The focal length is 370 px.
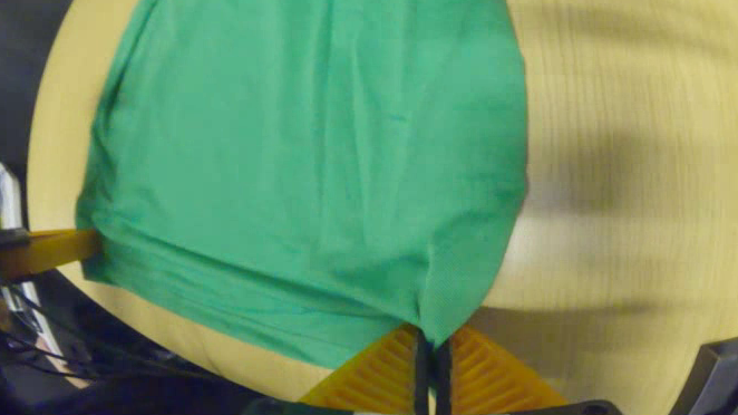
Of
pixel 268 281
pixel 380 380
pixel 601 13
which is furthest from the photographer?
pixel 268 281

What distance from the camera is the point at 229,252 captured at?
21.1 centimetres

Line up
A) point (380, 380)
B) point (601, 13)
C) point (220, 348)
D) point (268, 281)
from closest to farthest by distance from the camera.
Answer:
point (380, 380), point (601, 13), point (268, 281), point (220, 348)

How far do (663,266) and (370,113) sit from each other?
166mm

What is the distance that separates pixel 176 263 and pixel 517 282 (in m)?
0.227

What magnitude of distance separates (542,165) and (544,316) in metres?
0.081

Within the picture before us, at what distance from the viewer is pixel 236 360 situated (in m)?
0.235

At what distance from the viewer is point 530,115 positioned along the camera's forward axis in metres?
0.143

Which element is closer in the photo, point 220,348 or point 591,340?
point 591,340

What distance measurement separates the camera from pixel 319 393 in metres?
0.092

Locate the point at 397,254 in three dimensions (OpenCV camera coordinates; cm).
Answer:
(1.3, 2.5, 16.2)

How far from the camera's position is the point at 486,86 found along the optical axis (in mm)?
140

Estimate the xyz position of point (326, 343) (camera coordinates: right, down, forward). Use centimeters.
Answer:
(-2.7, 8.8, 19.1)

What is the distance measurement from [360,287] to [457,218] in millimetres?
63

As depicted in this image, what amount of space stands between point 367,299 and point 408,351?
0.054 meters

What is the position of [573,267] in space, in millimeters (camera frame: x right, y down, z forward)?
(91, 34, 141)

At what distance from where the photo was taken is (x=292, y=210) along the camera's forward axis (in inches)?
7.42

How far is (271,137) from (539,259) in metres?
0.154

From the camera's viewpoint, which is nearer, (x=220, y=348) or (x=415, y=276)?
(x=415, y=276)

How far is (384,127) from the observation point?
6.31 inches

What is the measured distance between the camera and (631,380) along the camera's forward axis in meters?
0.132

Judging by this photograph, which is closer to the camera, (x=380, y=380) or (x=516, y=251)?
(x=380, y=380)

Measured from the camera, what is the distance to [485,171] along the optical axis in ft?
0.472
